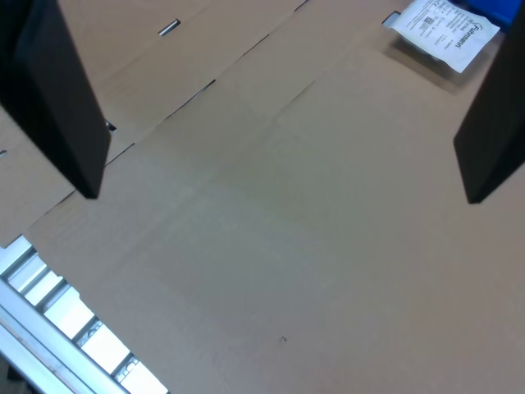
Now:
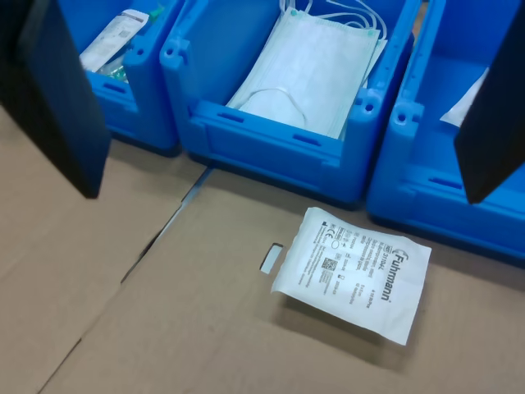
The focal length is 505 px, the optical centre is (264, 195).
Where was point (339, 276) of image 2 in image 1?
[433, 28]
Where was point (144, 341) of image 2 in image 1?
[304, 44]
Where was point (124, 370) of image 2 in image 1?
[291, 54]
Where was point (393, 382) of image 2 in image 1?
[446, 96]
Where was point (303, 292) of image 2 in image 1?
[407, 32]
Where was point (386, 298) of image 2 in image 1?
[458, 46]
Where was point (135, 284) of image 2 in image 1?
[303, 14]
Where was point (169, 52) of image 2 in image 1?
out of view
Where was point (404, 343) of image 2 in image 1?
[460, 71]
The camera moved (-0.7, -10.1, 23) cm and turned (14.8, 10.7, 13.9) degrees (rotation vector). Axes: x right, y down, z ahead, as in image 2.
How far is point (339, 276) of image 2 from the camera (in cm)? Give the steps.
In image 1: (433, 28)
Lens distortion: small
With the camera's turn undone = (433, 28) rotated by (-14.8, -10.7, -13.9) degrees = (302, 146)
Disparity in y = 146 - 276 = -130 px
Pixels from centre = 146 - 195 = -49 px
Depth = (focal length * move down - pixels from centre * move ahead) / disparity = (505 * (-10.1) - (-49) * 23) / (-130) = (-5100.5 - (-1127)) / (-130) = -3973.5 / (-130) = 30.6 cm
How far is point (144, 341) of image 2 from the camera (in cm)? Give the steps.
In image 1: (304, 44)
Lens distortion: small
With the camera's turn undone = (304, 44) rotated by (-14.8, -10.7, -13.9) degrees = (189, 184)
Disparity in y = 184 - 341 = -157 px
Pixels from centre = 184 - 195 = -11 px
Depth = (focal length * move down - pixels from centre * move ahead) / disparity = (505 * (-10.1) - (-11) * 23) / (-157) = (-5100.5 - (-253)) / (-157) = -4847.5 / (-157) = 30.9 cm
